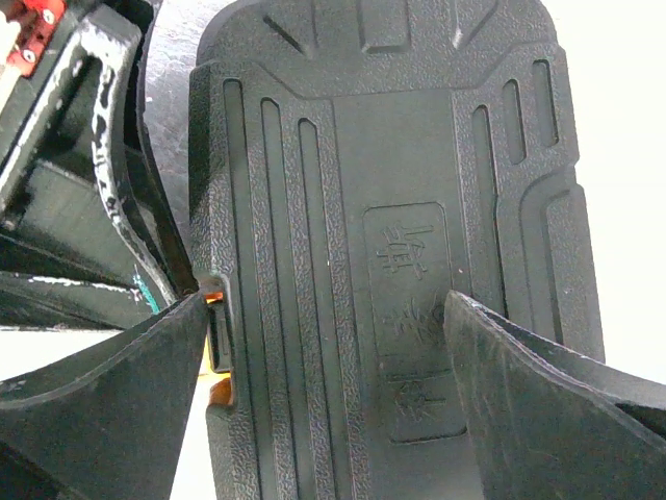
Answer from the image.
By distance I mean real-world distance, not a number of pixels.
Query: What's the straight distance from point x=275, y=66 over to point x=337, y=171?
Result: Approx. 1.6 inches.
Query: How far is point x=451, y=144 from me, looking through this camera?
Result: Approx. 6.1 inches.
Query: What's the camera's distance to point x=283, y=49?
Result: Approx. 6.0 inches.
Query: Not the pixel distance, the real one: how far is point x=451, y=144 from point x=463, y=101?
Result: Approx. 0.6 inches.
